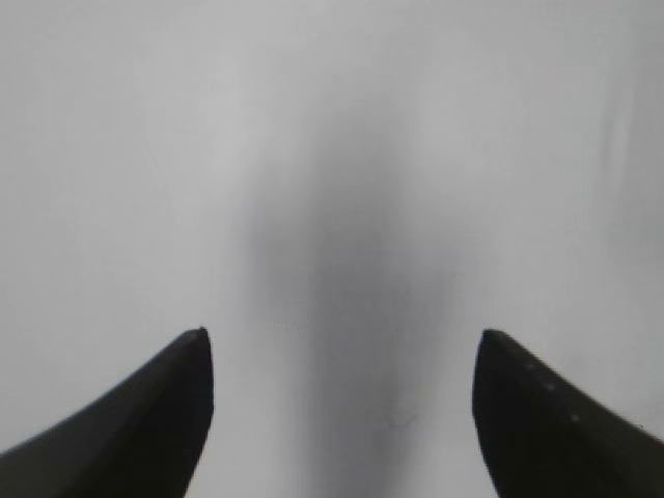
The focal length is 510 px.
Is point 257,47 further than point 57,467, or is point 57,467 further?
point 257,47

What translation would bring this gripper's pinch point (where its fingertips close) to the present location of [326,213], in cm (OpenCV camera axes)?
(-0.6, -4.3, 19.1)

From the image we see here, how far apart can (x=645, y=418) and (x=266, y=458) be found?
26.9 centimetres

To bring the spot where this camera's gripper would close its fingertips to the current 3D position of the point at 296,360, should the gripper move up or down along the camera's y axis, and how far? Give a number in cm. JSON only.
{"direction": "down", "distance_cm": 5.0}

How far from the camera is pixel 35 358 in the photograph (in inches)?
11.73

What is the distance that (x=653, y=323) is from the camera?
1.162 ft

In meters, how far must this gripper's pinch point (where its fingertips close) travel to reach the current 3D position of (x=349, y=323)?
0.21

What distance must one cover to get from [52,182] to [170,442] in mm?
236

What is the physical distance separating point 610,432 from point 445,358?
268 mm

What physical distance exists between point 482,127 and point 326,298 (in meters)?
0.14

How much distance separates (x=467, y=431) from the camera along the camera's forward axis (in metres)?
0.35

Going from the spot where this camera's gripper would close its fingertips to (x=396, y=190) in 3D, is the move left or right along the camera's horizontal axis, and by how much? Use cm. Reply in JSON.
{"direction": "right", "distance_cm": 3.8}

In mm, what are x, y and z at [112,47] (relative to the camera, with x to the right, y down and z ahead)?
(-118, -100, 277)

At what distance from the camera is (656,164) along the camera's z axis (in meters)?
0.33

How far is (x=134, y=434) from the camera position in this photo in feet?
0.26

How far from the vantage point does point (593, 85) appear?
0.32m

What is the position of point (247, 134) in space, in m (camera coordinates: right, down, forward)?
(-0.049, -0.057, 0.296)

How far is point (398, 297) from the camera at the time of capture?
0.33m

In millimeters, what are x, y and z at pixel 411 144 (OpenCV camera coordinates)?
(48, -53, 312)

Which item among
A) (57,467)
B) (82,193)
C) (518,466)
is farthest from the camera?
(82,193)

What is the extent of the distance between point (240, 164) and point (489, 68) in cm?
16.0

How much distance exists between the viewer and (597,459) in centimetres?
7.0

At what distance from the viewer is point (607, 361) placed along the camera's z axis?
35.6 cm

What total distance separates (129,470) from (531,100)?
12.15 inches

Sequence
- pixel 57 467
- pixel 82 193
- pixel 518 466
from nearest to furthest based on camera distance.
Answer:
1. pixel 57 467
2. pixel 518 466
3. pixel 82 193

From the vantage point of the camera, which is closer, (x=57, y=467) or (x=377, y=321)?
(x=57, y=467)

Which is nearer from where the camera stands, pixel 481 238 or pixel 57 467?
pixel 57 467
